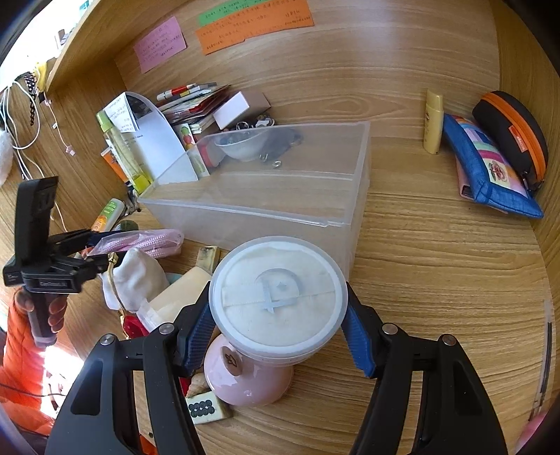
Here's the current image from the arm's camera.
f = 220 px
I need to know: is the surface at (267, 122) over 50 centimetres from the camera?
No
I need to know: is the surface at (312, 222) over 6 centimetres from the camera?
Yes
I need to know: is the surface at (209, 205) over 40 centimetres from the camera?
No
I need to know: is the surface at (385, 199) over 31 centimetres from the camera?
No
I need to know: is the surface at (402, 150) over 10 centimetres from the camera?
Yes
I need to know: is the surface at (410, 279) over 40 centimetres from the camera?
No
